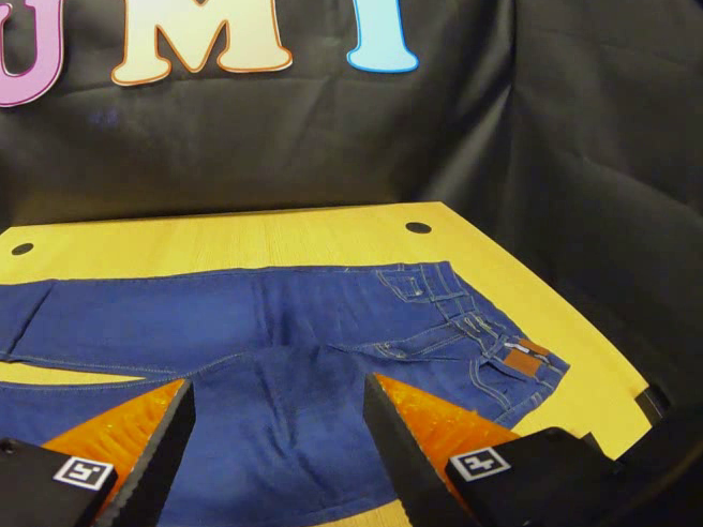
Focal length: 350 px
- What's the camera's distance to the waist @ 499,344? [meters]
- 0.371 meters, roughly.
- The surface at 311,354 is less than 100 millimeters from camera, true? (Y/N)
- N
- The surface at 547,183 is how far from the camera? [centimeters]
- Approximately 75.9 centimeters.
